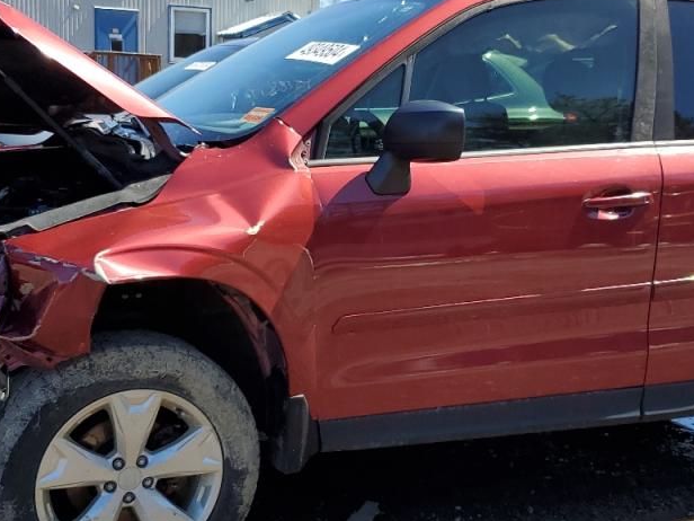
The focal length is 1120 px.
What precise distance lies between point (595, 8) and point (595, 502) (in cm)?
189

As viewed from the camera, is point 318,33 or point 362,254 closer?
point 362,254

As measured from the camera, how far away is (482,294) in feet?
12.2

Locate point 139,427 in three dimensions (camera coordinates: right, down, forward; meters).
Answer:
(-0.61, 0.49, 3.31)

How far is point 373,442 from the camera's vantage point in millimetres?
3691

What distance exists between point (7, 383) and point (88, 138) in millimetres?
867

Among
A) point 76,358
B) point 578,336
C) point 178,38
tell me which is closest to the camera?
point 76,358

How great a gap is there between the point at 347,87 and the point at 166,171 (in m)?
0.66

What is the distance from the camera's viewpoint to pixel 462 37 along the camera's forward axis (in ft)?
12.6

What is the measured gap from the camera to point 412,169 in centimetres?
362

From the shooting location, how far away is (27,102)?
3587mm

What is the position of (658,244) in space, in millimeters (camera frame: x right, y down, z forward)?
(1115, -59, 3947)

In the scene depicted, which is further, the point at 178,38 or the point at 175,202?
the point at 178,38

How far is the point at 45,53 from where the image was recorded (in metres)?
3.32

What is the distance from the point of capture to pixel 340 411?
11.9 ft

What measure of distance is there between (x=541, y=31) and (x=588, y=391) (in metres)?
1.31

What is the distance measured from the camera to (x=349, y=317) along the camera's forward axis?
140 inches

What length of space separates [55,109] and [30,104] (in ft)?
0.28

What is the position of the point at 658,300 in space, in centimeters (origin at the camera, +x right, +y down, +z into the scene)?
(113, 14, 399)

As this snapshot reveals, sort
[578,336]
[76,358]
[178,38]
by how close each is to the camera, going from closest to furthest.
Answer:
[76,358] < [578,336] < [178,38]

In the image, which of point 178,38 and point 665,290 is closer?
point 665,290

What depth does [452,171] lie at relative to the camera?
12.1 ft

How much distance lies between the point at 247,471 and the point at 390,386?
0.55 metres
